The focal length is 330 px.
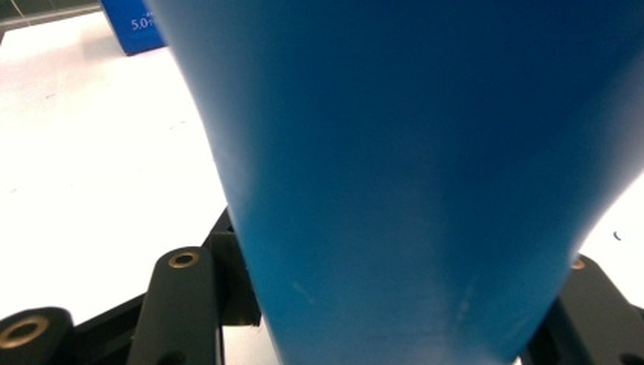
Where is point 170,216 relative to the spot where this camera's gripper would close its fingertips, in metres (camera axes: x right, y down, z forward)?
(-0.104, 0.013, 0.096)

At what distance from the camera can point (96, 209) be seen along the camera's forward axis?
21.6 centimetres

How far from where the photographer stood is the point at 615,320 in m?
0.060

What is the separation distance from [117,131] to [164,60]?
0.468 ft

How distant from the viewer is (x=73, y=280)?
17.8cm

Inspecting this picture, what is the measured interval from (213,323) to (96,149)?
10.41 inches

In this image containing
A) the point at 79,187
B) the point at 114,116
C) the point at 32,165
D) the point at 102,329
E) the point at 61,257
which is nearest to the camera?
the point at 102,329

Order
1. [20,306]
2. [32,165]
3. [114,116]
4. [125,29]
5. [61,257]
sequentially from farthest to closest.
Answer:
[125,29], [114,116], [32,165], [61,257], [20,306]

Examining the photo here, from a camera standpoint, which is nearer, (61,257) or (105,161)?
(61,257)

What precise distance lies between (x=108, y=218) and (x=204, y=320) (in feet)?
0.615

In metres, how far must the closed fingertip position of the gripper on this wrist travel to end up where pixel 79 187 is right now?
0.216

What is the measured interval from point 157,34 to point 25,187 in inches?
9.66

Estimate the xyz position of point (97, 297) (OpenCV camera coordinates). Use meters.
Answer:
(-0.116, 0.059, 0.170)

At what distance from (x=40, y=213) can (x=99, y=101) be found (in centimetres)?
14.9

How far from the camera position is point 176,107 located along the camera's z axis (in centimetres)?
30.4

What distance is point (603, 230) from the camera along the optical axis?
0.186m

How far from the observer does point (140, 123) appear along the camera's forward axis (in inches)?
11.30

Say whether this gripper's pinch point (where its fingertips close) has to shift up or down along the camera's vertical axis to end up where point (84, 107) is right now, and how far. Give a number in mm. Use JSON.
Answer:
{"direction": "up", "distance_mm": 81}

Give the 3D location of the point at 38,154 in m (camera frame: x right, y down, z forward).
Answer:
(-0.227, -0.023, 0.263)

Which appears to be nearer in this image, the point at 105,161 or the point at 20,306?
the point at 20,306

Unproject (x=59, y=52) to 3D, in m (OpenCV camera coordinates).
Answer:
(-0.335, -0.168, 0.420)

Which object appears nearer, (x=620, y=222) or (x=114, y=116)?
(x=620, y=222)

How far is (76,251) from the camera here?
0.192 metres

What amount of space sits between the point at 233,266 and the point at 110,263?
13.9cm

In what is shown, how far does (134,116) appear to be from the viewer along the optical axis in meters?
0.297

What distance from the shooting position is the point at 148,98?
0.319 meters

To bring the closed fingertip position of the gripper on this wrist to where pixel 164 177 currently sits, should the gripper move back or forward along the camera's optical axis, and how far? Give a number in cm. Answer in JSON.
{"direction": "forward", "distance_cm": 12.3}
